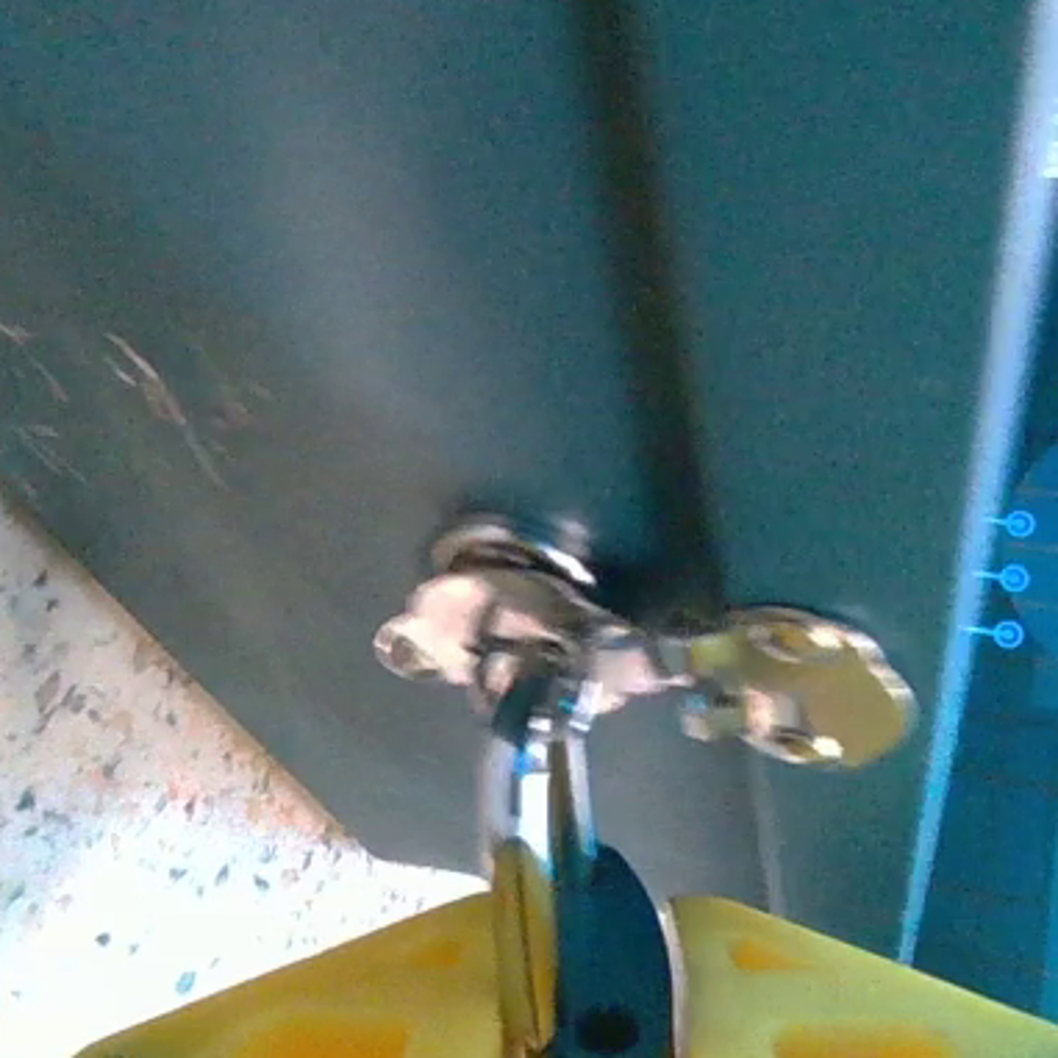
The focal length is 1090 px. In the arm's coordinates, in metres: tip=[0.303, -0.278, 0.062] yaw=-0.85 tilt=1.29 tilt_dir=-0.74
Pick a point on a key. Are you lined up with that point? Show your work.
Key: at (806, 692)
Spot straight below the gripper: (103, 849)
Offset right in the picture ≈ -0.003 m
Offset up in the picture ≈ 0.029 m
Picture right, in the arm's axes = (cos(yaw), sin(yaw)) = (cos(-0.85), sin(-0.85)) = (0.660, -0.751)
Picture up, in the arm's axes = (-sin(yaw), cos(yaw)) = (0.751, 0.660)
Move = offset right × picture right + offset up × picture up = -0.003 × (0.660, -0.751) + 0.029 × (0.751, 0.660) = (0.020, 0.021) m
New position = tip + move = (0.303, -0.278) + (0.020, 0.021) = (0.323, -0.257) m
Length of the move = √(0.020² + 0.021²) = 0.029 m
Lined up (within 0.02 m)? 0.029 ≥ 0.02, so no
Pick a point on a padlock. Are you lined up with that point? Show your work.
Padlock: at (598, 1009)
Spot straight below the gripper: (103, 849)
Offset right in the picture ≈ -0.019 m, ignoring height (the point only appears right of the landing spot because of the viewpoint)
Offset up in the picture ≈ 0.012 m, ignoring height (the point only appears below the landing spot because of the viewpoint)
Picture right, in the arm's axes = (cos(yaw), sin(yaw)) = (cos(-0.85), sin(-0.85)) = (0.660, -0.751)
Picture up, in the arm's axes = (-sin(yaw), cos(yaw)) = (0.751, 0.660)
Move = offset right × picture right + offset up × picture up = -0.019 × (0.660, -0.751) + 0.012 × (0.751, 0.660) = (-0.004, 0.022) m
New position = tip + move = (0.303, -0.278) + (-0.004, 0.022) = (0.299, -0.256) m
Length of the move = √((-0.004)² + 0.022²) = 0.022 m
Lined up (within 0.02 m)? 0.022 ≥ 0.02, so no
